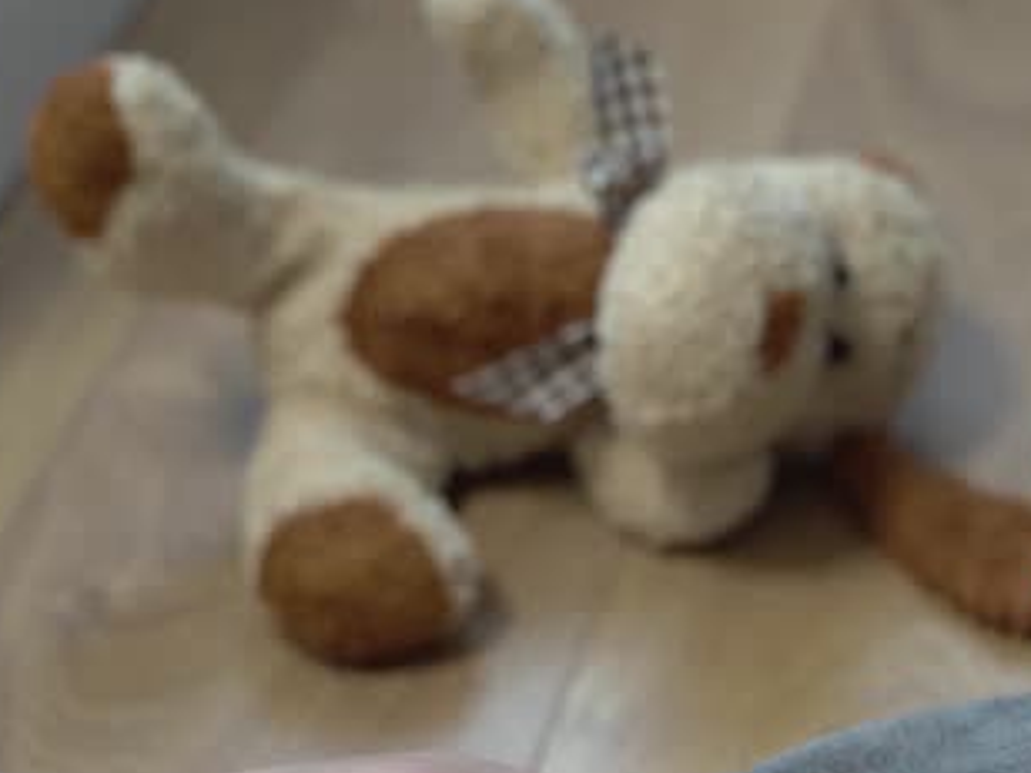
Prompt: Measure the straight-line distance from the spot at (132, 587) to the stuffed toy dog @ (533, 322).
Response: 0.126 m

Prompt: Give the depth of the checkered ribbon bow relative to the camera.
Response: 0.753 m

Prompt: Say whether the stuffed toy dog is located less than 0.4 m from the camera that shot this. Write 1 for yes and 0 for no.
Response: 0

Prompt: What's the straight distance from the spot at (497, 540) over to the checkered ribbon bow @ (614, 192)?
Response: 0.098 m

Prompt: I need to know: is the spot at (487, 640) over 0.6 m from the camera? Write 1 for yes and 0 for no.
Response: 1

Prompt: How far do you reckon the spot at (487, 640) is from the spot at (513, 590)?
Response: 0.019 m

